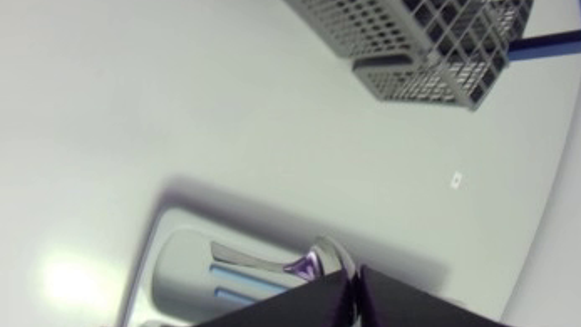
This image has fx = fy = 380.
Quick one: the spot at (x=133, y=5) nearer the lens than the grey drawer organizer at (x=166, y=272)?
A: Yes B: No
A
Is the spot at (x=464, y=148) more remote from the camera than the spot at (x=76, y=138)?
A: Yes B: No
A
distance camera the spot at (x=516, y=57)
A: 126 mm B: 267 mm
B
For the log: distance between the grey drawer organizer at (x=166, y=272) and the spot at (x=225, y=307)?
A: 63 mm B: 39 mm
A
From this vantage point, how far off is the spot at (x=514, y=223)?
A: 513 mm B: 298 mm
A
How far back is the spot at (x=513, y=227) relative to the spot at (x=225, y=307), as seen by the camera?
A: 187 mm B: 312 mm C: 112 mm D: 67 mm
A
